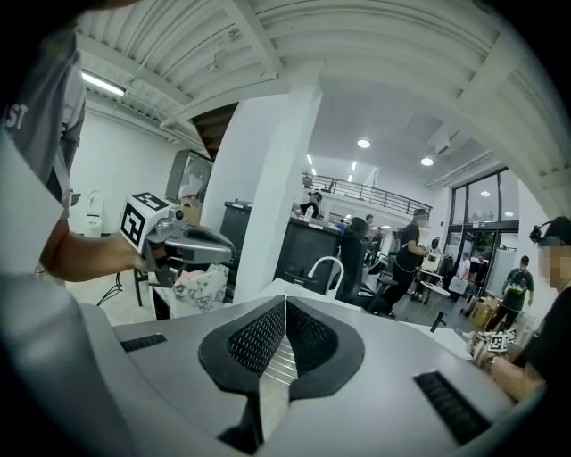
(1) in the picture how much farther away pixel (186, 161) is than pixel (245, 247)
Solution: about 0.71 metres
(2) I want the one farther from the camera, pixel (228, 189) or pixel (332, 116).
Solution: pixel (332, 116)
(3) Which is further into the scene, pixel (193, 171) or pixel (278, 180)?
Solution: pixel (193, 171)
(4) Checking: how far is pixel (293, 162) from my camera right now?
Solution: about 0.83 metres
